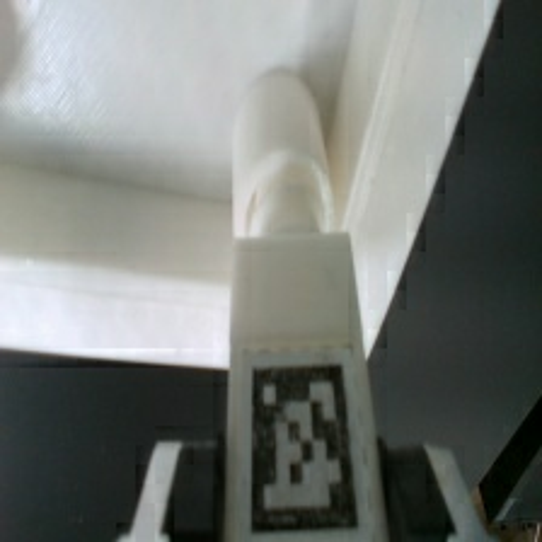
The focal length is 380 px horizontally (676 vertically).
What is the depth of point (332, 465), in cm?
7.0
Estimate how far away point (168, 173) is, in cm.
14.2
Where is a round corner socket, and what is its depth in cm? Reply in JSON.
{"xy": [284, 151], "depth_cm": 11.0}
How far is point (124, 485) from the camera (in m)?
0.238
